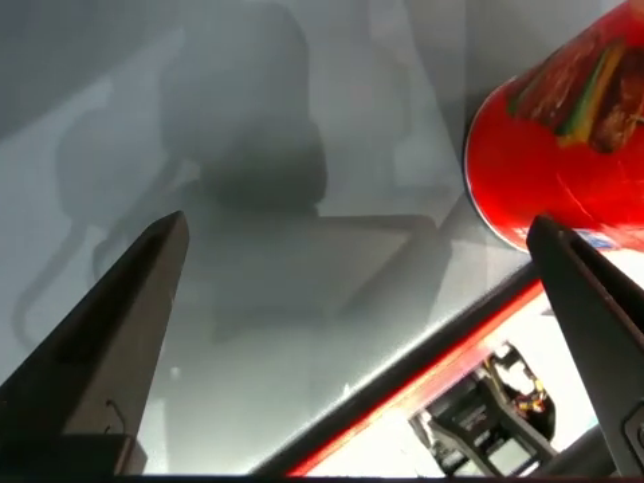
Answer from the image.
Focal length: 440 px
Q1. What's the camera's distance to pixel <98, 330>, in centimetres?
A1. 8.7 centimetres

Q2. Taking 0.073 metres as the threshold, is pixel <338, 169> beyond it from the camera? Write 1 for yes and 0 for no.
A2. 1

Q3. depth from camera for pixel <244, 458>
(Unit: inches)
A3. 5.9 inches

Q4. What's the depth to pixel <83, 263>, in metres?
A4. 0.150 metres

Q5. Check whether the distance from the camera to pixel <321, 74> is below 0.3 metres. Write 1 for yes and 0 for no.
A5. 1

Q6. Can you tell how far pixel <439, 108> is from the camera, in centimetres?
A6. 16.1 centimetres

